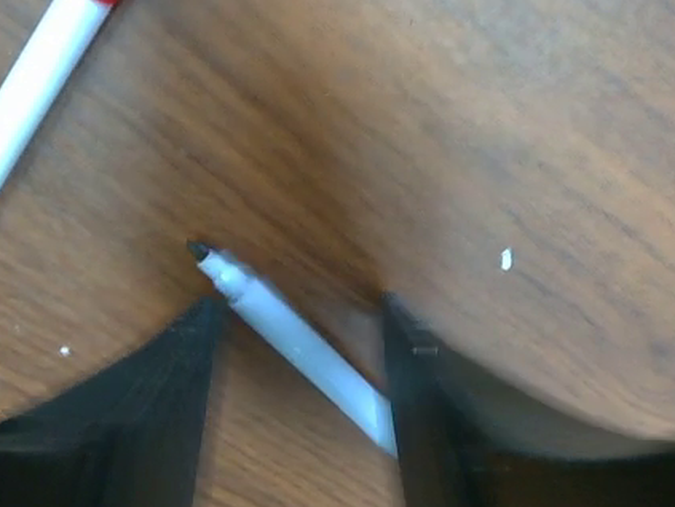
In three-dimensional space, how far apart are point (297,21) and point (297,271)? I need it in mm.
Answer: Straight line: 57 mm.
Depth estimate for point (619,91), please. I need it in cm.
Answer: Roughly 13.5 cm from the viewpoint.
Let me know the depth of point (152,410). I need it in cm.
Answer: I'd estimate 8.9 cm.
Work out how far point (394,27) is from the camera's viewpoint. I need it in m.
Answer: Maybe 0.125 m.
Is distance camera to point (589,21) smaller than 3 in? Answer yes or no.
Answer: No.
